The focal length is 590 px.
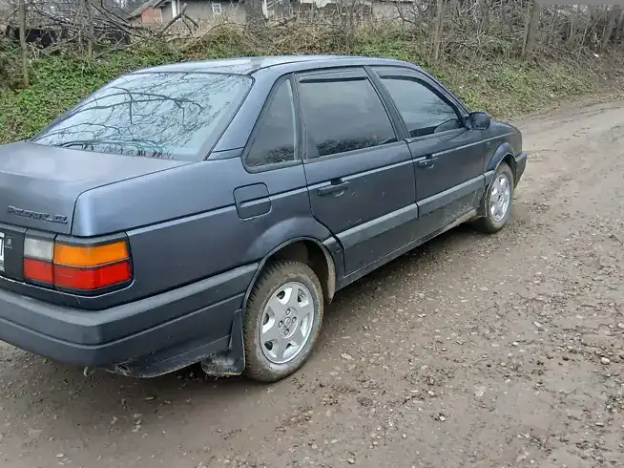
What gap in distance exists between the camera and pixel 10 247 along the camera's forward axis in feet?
8.81

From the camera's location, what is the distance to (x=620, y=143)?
31.5 feet

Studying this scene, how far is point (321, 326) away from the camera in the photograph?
368cm

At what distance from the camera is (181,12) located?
39.8 ft

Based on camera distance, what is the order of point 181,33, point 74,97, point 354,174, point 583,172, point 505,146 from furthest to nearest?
point 181,33
point 74,97
point 583,172
point 505,146
point 354,174

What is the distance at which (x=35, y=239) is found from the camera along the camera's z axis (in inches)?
101

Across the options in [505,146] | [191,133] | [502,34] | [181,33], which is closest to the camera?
[191,133]

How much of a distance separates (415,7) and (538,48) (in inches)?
175

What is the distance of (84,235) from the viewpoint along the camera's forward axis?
2.42 metres

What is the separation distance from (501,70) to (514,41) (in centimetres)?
172

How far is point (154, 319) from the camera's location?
262 centimetres

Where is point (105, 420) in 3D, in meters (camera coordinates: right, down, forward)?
(-1.06, 0.96, 3.10)

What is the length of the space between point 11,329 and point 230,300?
980 millimetres

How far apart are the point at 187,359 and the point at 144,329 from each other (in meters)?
0.31

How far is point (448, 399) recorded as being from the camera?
309 centimetres

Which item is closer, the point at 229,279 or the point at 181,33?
the point at 229,279

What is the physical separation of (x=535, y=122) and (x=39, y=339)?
1181 cm

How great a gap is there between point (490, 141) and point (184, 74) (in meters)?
2.87

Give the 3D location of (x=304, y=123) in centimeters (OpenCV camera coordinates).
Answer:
(-4, -65, 347)

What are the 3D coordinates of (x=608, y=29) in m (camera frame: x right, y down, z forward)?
(9.68, -6.69, 18.99)

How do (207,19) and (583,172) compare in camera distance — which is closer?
(583,172)

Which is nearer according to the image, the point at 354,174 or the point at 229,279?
the point at 229,279

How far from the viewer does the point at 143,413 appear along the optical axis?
3145 mm
